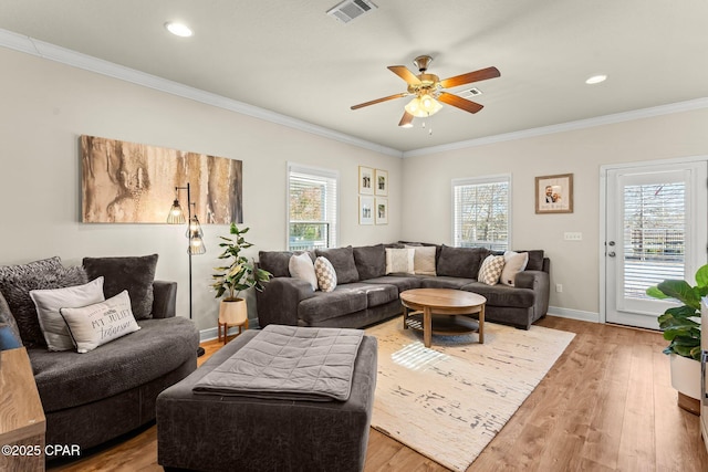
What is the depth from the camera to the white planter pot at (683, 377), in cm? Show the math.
Opposite edges: (670, 354), (699, 399)
Real size across the line of sight ~ 34.7 cm
Size in the image = sqrt((699 - 670)**2 + (399 - 354)**2) = 54 px
Focal length ~ 350 px
Distance = focal length * real size / size in the image = 350 * 34.7 / 54 = 224.9 cm
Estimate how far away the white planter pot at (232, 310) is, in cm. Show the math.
Opposite edges: (218, 312), (247, 312)
Real size across the line of sight ~ 28.7 cm
Size in the image = 247 - 218 = 29 px
Distance = focal length * real size / size in the image = 350 * 28.7 / 29 = 346.4 cm
